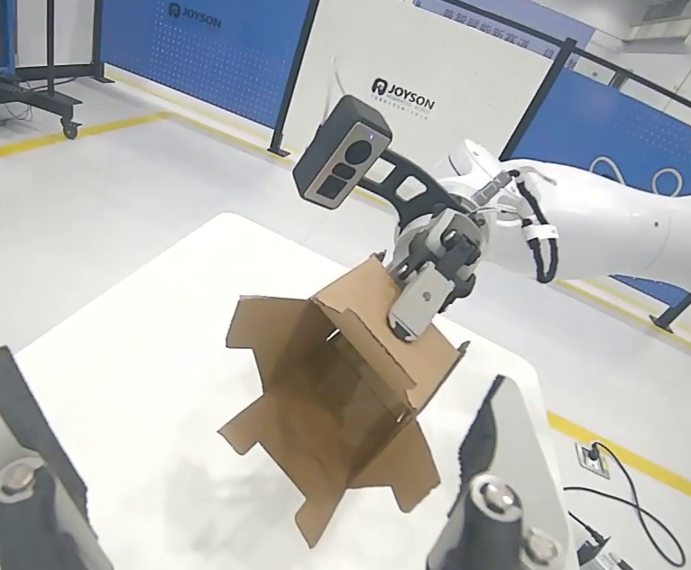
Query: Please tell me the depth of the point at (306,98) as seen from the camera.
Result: 3.11m
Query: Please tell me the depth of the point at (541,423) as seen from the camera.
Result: 0.64m
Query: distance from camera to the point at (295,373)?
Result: 0.28m
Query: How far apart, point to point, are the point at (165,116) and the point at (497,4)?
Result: 2.65m
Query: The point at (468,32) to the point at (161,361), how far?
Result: 2.88m
